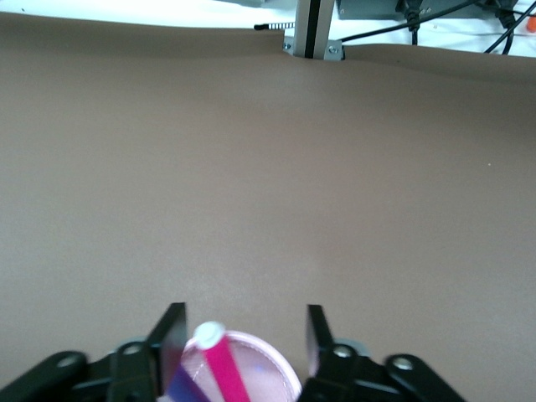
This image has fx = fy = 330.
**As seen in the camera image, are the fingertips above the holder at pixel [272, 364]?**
Yes

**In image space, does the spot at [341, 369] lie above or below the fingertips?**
Below

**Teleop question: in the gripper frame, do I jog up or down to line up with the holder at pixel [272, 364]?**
Down

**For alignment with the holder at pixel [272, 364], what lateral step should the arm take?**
1.2 cm to the right

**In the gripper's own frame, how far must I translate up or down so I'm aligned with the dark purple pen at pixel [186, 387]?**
4.9 cm down

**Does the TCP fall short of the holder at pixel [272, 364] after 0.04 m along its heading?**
No

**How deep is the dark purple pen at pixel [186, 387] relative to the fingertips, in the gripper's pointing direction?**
1.6 cm

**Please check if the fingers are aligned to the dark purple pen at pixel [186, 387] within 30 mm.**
No

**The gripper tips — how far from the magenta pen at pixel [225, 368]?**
3.3 cm

